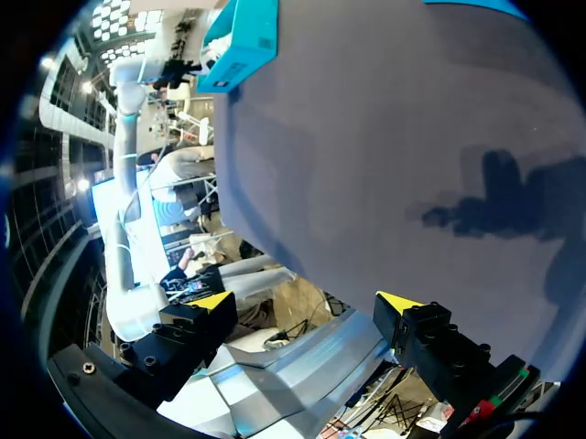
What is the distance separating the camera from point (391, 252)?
31.7 cm

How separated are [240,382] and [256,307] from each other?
2.721 metres

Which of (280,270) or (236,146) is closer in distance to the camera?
(236,146)

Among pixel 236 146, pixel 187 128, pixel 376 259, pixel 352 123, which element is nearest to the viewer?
pixel 352 123

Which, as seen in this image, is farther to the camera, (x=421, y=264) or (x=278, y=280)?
(x=278, y=280)

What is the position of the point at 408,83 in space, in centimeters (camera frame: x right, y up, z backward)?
(15.7, 21.5, -20.3)

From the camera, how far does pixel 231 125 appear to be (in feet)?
2.172

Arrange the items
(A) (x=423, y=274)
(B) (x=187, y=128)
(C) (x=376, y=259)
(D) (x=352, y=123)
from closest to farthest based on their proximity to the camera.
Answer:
(A) (x=423, y=274) < (D) (x=352, y=123) < (C) (x=376, y=259) < (B) (x=187, y=128)

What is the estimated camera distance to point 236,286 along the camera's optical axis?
1571 millimetres

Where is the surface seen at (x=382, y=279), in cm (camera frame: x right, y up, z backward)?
(14.8, -10.6, -34.4)

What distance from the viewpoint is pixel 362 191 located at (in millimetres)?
332

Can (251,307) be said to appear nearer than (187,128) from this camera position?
Yes

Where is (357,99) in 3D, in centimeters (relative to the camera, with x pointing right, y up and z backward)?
(9.0, 22.1, -27.8)

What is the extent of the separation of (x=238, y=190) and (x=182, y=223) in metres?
4.759

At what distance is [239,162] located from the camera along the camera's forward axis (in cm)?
67.1

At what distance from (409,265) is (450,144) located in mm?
209

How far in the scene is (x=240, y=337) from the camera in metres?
2.688

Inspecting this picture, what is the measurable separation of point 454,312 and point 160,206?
3.495 metres

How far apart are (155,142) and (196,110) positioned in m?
2.932

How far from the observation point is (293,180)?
46.5 cm

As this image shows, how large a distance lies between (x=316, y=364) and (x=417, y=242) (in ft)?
1.689

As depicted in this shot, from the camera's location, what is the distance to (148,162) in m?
1.986

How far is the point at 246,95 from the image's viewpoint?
528 mm
